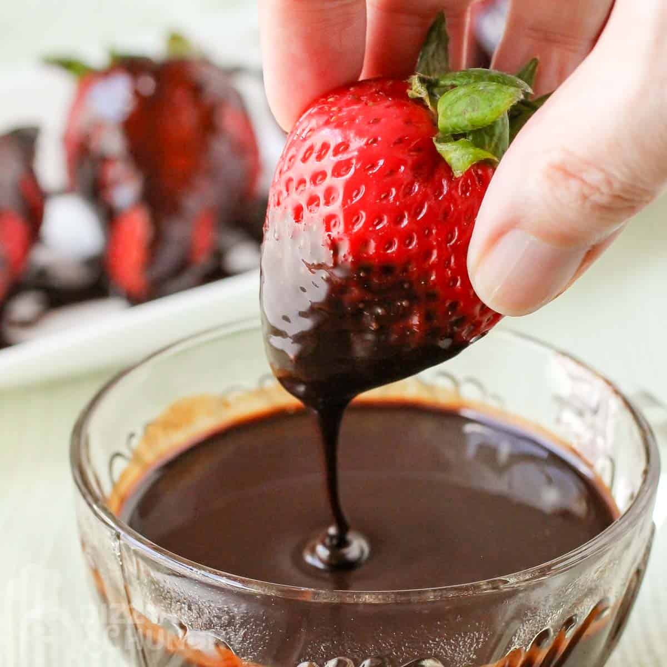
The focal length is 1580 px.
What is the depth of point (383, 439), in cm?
30.6
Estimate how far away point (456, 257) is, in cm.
23.4
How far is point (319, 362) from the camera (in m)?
0.246
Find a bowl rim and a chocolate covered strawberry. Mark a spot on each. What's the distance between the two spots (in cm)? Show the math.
Bowl rim: at (358, 597), depth ≈ 22.5 cm
Chocolate covered strawberry: at (384, 224), depth ≈ 23.2 cm
Difference across the image ≈ 5.4 cm
Depth difference = 23.2 - 22.5 = 0.7 cm
Total distance = √(difference across the image² + depth difference²) = √(5.4² + 0.7²) = 5.4 cm
